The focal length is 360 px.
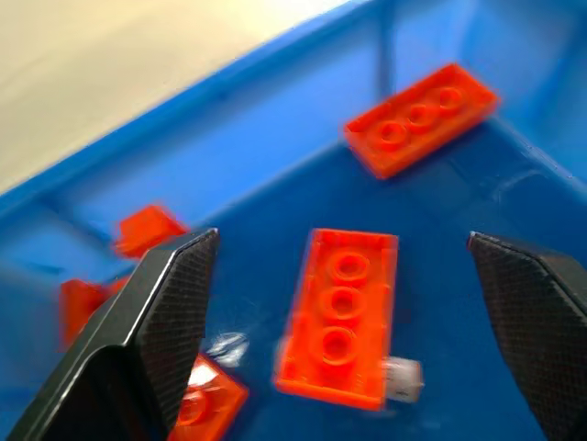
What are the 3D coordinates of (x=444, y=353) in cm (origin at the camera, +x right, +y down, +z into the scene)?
(5.2, 4.4, 12.0)

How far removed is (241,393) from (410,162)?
11.2 centimetres

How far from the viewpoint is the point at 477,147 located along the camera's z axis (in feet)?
0.501

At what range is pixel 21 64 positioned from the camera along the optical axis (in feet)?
0.907

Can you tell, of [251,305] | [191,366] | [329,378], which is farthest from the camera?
[251,305]

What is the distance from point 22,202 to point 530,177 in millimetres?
190

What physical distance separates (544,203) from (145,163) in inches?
5.95

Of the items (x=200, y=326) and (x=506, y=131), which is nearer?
(x=200, y=326)

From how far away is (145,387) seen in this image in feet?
0.201

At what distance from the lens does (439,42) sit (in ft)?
0.496

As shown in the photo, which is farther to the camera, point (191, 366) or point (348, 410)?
point (348, 410)

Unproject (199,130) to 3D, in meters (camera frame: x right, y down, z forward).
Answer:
(-0.033, -0.033, 0.134)

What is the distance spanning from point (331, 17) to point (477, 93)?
71 millimetres

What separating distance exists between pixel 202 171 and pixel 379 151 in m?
0.074

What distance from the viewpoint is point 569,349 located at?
63 millimetres

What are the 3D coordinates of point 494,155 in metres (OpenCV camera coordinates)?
(0.086, -0.027, 0.149)

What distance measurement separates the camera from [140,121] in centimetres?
12.5

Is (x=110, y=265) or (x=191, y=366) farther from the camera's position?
(x=110, y=265)

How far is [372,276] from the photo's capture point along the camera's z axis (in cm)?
12.7

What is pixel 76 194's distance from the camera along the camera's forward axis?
0.435 ft

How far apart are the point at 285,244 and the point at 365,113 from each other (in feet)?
0.217

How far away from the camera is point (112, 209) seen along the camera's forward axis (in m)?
0.141

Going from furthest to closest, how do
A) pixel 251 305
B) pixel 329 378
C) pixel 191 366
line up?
pixel 251 305 > pixel 329 378 > pixel 191 366
